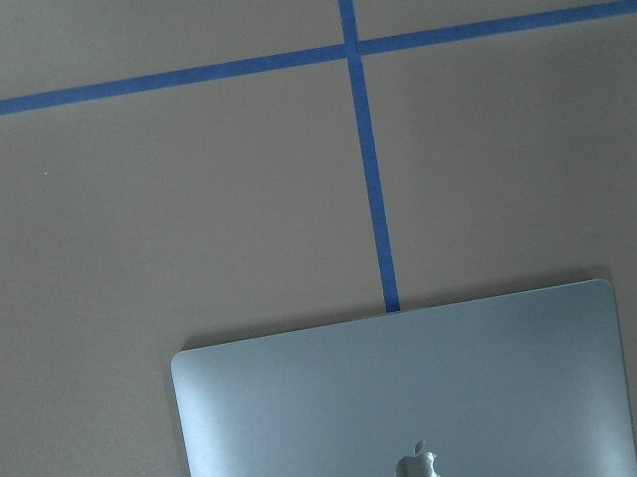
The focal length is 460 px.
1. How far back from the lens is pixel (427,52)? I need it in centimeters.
32.6 cm
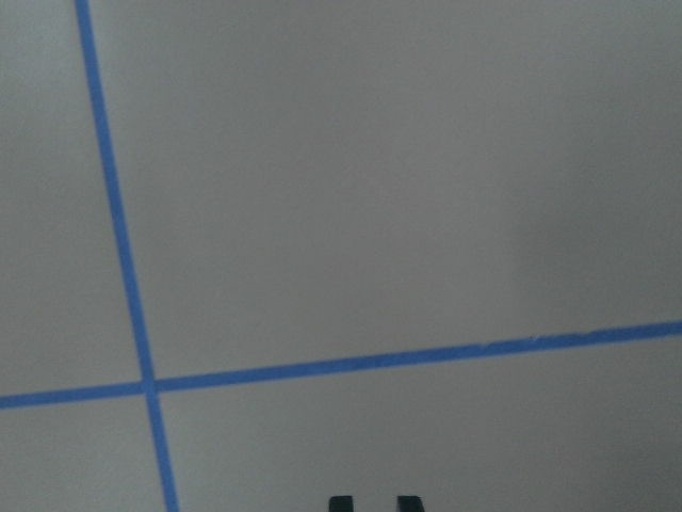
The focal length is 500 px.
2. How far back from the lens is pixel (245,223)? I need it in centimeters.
32.0 cm
